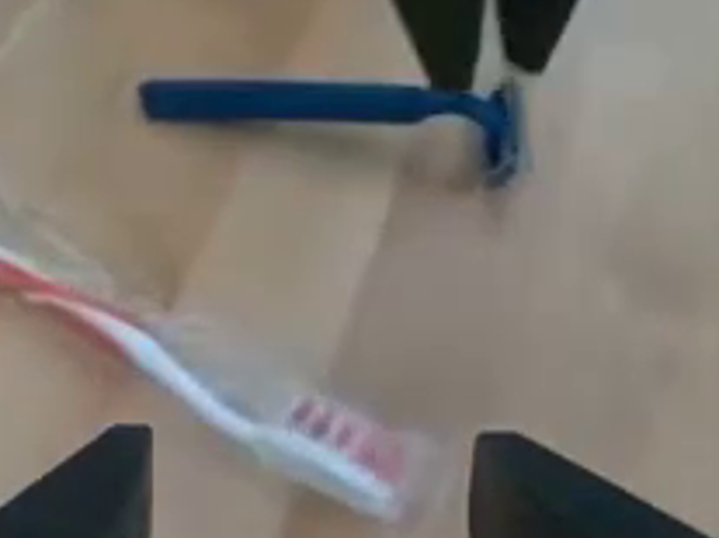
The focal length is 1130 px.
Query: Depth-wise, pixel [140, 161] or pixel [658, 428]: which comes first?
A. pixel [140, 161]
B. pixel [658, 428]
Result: B
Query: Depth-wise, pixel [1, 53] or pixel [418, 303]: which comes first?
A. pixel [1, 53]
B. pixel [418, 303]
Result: B
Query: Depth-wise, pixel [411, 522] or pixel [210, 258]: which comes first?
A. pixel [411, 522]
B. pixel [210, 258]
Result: A
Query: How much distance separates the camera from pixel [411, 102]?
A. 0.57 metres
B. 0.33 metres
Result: B
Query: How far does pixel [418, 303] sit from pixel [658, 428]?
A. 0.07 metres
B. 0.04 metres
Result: A
